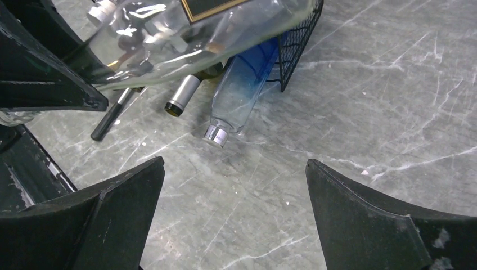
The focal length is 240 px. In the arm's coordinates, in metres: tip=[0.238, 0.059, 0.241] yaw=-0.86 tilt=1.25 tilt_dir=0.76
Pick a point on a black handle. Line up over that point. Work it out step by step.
Black handle: pixel (100, 131)
Spot straight below the gripper: (264, 204)
Error right in the picture ≈ -0.297 m
Error up in the picture ≈ 0.130 m
Picture right, in the arm's axes = (cos(yaw), sin(yaw)) = (cos(-0.86), sin(-0.86)) = (0.652, -0.758)
Picture up, in the arm's axes = (-sin(yaw), cos(yaw)) = (0.758, 0.652)
Move = error right * picture right + error up * picture up = -0.297 * (0.652, -0.758) + 0.130 * (0.758, 0.652) = (-0.095, 0.310) m
New position = tip + move = (0.238, 0.059) + (-0.095, 0.310) = (0.143, 0.369) m
Distance to move = sqrt((-0.095)^2 + 0.310^2) = 0.324 m
Lined up before moving (within 0.02 m)? 0.324 >= 0.02, so no
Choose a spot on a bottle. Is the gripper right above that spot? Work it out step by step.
Bottle: pixel (241, 85)
Spot straight below the gripper: (264, 204)
Error right in the picture ≈ -0.024 m
Error up in the picture ≈ 0.165 m
Picture right, in the arm's axes = (cos(yaw), sin(yaw)) = (cos(-0.86), sin(-0.86)) = (0.652, -0.758)
Picture up, in the arm's axes = (-sin(yaw), cos(yaw)) = (0.758, 0.652)
Move = error right * picture right + error up * picture up = -0.024 * (0.652, -0.758) + 0.165 * (0.758, 0.652) = (0.109, 0.126) m
New position = tip + move = (0.238, 0.059) + (0.109, 0.126) = (0.347, 0.185) m
Distance to move = sqrt(0.109^2 + 0.126^2) = 0.167 m
Lined up (within 0.02 m)? 0.167 >= 0.02, so no
